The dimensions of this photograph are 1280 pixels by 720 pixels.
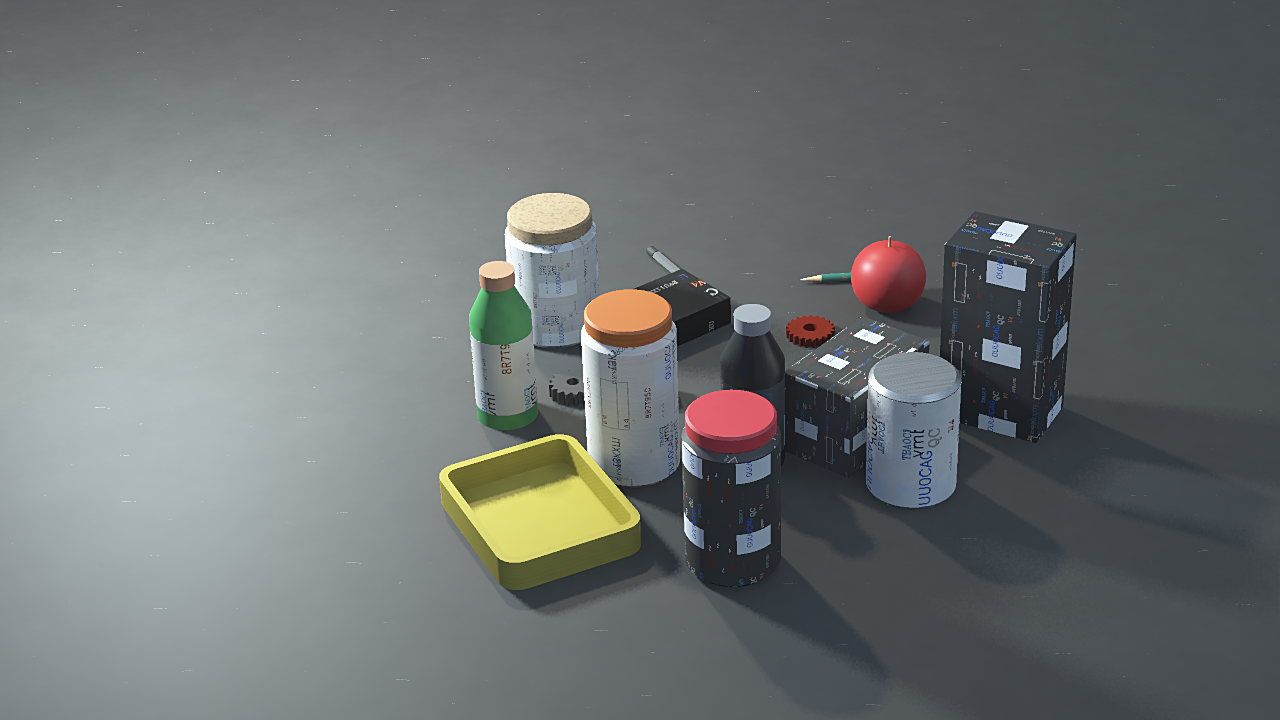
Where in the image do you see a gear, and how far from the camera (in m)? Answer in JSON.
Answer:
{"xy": [810, 331], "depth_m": 2.043}

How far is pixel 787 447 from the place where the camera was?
1.89m

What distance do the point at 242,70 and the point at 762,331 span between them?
1026 millimetres

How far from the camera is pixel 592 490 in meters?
1.85

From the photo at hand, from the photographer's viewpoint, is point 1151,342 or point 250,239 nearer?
point 1151,342

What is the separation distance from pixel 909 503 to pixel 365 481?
45.5 centimetres

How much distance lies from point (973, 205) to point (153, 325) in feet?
2.69

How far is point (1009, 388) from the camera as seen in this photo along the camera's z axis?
6.158 ft

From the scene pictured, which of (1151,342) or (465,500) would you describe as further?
(1151,342)

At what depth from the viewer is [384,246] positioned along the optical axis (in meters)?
2.23

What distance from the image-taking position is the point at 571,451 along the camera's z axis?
6.132 feet

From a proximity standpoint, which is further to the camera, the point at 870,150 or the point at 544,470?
the point at 870,150

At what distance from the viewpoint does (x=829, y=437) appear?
6.069 ft

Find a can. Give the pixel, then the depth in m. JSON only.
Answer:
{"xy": [912, 430], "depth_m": 1.771}

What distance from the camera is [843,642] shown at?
167.4 cm

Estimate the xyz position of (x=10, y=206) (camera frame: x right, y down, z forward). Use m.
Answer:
(-0.657, -0.160, 2.328)

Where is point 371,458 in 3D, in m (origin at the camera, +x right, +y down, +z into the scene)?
(-0.229, 0.084, 1.906)

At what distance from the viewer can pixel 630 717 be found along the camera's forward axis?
1610 millimetres

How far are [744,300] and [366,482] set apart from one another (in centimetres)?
43.6
